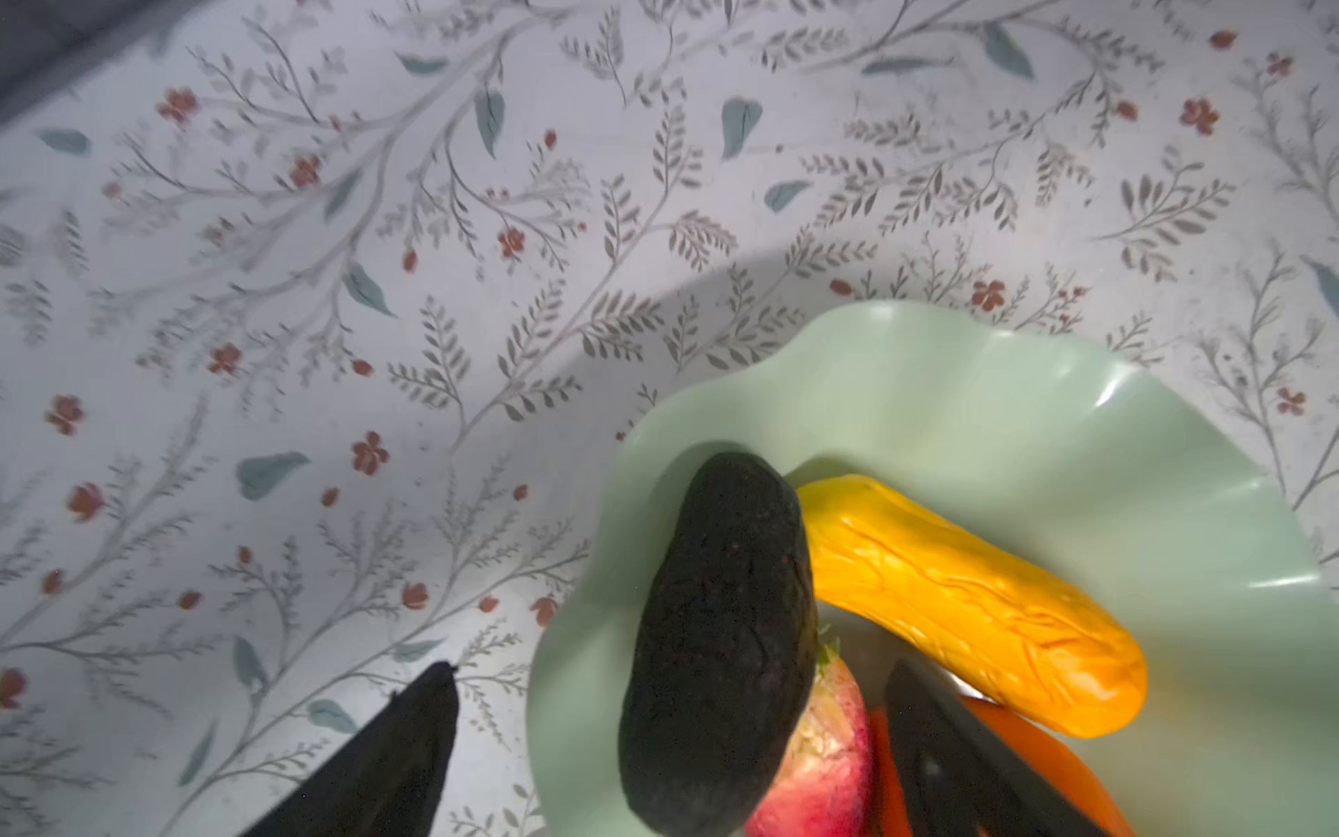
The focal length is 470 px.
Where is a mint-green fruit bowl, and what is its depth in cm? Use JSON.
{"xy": [1034, 437], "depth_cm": 15.5}
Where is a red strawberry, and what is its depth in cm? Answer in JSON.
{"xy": [816, 803], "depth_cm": 13.3}
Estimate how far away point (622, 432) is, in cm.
20.2
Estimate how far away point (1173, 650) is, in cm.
15.0
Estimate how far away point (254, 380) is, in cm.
21.0
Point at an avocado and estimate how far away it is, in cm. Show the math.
Pixel: (727, 635)
Edge pixels: (638, 631), (815, 667)
Apparent size = √((815 − 638)² + (667 − 631)²) = 181 px
Actual size ≈ 4.6 cm
Depth = focal length × actual size ÷ apparent size = 470 × 4.6 ÷ 181 = 11.9 cm
